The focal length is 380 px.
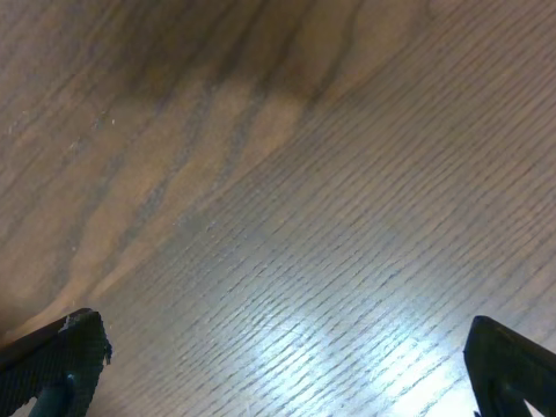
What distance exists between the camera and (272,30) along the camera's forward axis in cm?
17.2

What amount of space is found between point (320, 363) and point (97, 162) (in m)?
0.15

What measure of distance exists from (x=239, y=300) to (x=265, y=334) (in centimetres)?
2.3

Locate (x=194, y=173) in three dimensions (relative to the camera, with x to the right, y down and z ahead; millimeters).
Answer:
(-41, -17, 185)

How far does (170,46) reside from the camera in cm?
17.5

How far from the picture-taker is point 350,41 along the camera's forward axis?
171mm

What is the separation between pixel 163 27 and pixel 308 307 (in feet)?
0.51

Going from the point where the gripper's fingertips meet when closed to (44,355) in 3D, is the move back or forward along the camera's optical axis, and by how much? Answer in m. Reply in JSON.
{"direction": "back", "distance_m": 0.019}

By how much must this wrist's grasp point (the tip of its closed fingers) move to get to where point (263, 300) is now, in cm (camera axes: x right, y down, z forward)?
(-0.8, 1.4, 10.2)

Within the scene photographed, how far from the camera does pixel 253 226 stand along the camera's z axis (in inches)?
7.45

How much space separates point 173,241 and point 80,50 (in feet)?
0.33

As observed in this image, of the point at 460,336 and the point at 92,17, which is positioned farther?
the point at 460,336

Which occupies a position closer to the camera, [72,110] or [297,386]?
[72,110]

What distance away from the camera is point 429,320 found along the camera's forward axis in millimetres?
195

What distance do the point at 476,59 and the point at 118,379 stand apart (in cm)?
24.6

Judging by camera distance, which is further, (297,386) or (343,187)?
(297,386)

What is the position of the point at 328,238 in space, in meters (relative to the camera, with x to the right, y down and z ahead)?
(0.025, 0.015, 0.189)

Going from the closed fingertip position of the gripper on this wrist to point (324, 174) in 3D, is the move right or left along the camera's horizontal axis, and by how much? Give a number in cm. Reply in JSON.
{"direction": "right", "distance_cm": 2.2}

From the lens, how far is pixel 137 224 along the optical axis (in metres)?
0.19

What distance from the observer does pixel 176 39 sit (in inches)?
6.86

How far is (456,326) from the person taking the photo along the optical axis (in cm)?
19.5

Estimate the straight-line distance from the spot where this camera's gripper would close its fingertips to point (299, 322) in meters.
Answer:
0.11

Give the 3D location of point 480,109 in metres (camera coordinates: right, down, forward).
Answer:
(0.095, -0.046, 0.174)

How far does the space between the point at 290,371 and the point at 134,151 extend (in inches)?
5.54

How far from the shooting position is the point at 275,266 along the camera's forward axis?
0.19 metres
